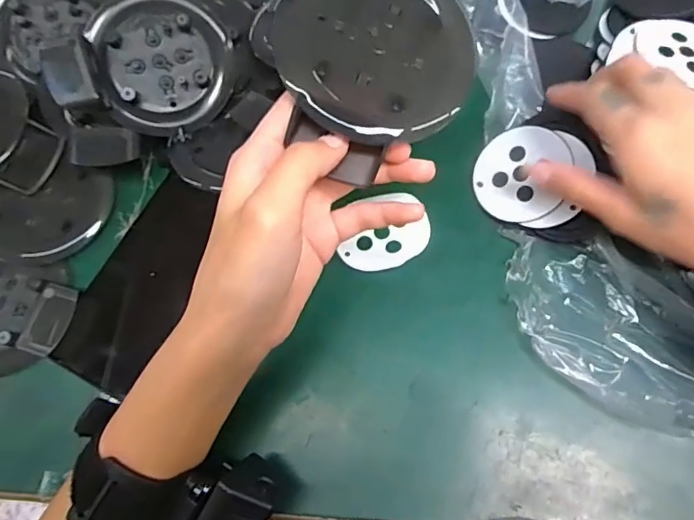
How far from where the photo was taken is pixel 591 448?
27.6cm

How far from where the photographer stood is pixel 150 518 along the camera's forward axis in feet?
0.83

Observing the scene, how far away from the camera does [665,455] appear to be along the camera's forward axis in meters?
0.27

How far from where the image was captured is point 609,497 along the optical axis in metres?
0.27

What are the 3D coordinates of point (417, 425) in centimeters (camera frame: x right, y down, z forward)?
(4.3, 9.9, 29.6)

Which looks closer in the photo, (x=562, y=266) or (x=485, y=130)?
(x=562, y=266)

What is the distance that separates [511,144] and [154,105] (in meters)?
0.23

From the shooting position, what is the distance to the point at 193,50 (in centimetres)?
33.4

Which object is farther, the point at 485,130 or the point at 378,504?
the point at 485,130

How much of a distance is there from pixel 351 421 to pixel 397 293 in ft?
0.27

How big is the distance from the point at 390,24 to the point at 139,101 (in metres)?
0.18

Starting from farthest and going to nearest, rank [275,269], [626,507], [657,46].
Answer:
[657,46] → [626,507] → [275,269]

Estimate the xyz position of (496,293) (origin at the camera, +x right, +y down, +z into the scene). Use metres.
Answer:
(0.095, 0.021, 0.307)

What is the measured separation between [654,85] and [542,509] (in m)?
0.23

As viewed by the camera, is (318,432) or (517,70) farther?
(517,70)

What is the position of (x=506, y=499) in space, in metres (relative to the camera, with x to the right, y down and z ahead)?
(0.091, 0.136, 0.276)

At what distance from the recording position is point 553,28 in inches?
14.05

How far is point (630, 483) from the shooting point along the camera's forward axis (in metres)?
0.27

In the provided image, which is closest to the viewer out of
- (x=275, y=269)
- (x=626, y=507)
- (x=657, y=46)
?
(x=275, y=269)

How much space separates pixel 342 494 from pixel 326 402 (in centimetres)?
5.2

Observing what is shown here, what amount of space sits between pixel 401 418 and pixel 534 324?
0.10 m

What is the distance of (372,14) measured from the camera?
0.748 ft

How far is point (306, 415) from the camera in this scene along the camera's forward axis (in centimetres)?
30.2
